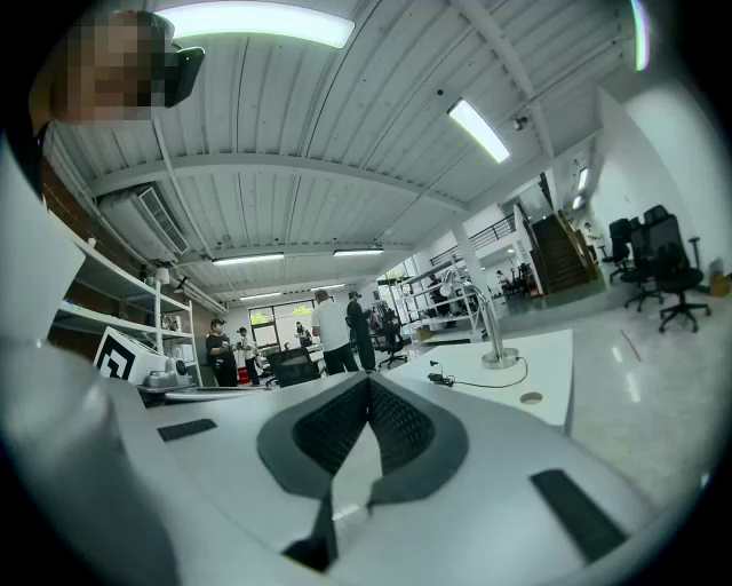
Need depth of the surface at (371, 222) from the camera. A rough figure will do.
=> 3.2m
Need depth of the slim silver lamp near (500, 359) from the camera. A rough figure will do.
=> 0.5m
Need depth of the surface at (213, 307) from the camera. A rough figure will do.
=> 3.8m
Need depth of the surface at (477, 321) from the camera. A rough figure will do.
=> 3.4m
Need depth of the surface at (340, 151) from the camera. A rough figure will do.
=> 1.6m
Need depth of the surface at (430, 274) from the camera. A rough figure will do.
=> 4.2m
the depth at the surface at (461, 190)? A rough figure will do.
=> 2.8m
